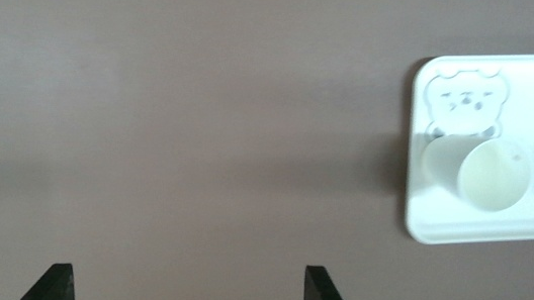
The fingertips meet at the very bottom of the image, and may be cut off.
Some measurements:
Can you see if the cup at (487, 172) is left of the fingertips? Nope.
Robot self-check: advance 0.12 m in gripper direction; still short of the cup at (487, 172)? Yep.
